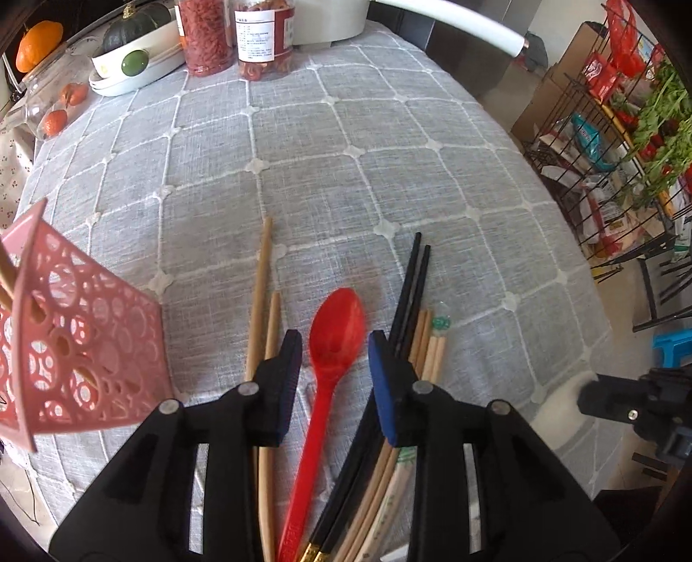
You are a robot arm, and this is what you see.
Input: Please estimate how far the spot at pixel column 214, row 116 lies from the spot at pixel column 481, row 320. In cm, please. Tell me briefly.
Output: Close to 26.0 cm.
Input: Is the spot at pixel column 237, row 275 less than 10 cm from the camera? Reply YES or NO.
Output: NO.
Input: Straight-line distance, the spot at pixel column 273, row 441 to the spot at pixel column 132, row 415? In cm, please. Tell me briefly.
Output: Best guess: 6.5 cm.
